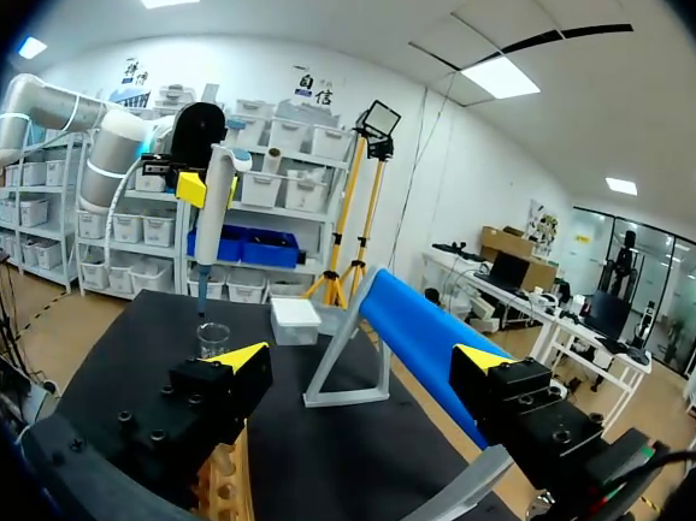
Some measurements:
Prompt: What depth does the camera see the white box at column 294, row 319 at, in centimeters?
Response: 57.1 cm.

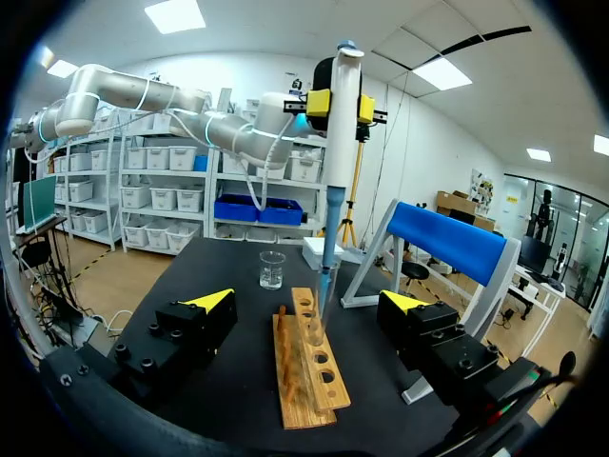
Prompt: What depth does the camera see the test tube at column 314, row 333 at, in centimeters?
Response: 23.7 cm.

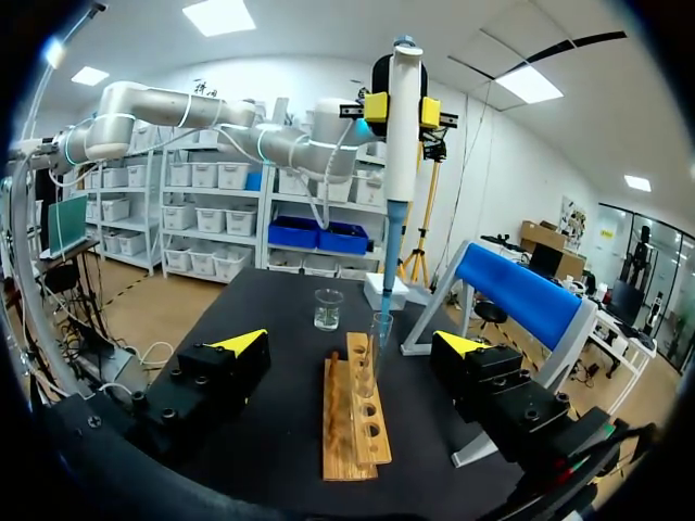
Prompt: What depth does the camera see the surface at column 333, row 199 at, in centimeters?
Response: 181.0 cm.

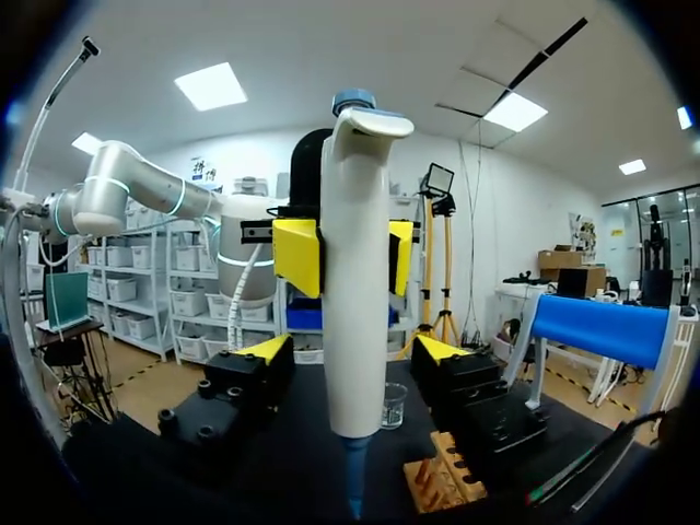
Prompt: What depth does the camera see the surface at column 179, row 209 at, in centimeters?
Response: 44.7 cm.

